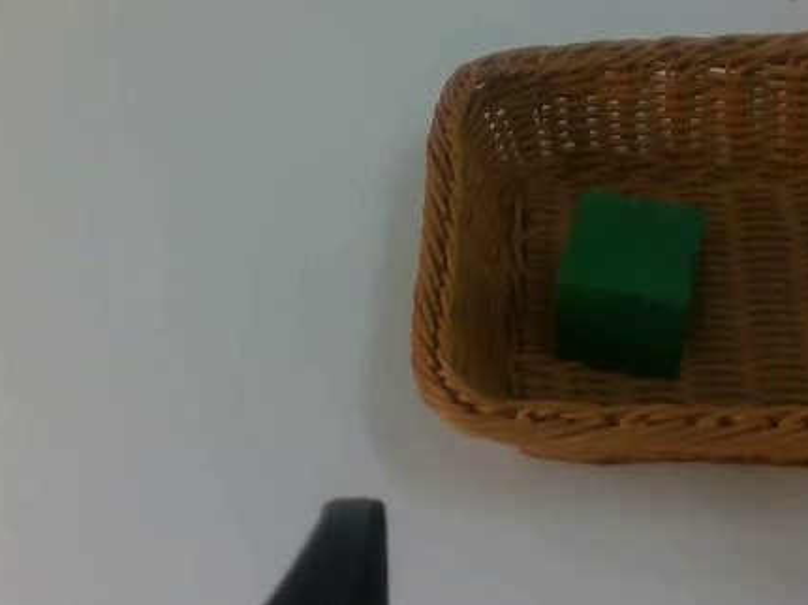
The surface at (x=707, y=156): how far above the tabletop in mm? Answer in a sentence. Its height is 19 millimeters.
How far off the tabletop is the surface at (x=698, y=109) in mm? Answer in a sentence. Its height is 41 millimeters.
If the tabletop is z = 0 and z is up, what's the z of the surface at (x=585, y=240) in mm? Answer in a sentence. Its height is 60 millimeters.
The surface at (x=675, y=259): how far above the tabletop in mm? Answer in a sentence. It's 60 millimeters up.
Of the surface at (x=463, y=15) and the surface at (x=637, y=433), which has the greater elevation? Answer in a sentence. The surface at (x=637, y=433) is higher.
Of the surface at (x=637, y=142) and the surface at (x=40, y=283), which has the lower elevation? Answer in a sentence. The surface at (x=40, y=283) is lower.
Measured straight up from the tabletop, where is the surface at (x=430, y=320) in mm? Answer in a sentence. It's 61 millimeters up.
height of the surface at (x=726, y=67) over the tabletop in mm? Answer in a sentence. It's 59 millimeters up.
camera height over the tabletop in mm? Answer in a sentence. It's 394 millimeters up.
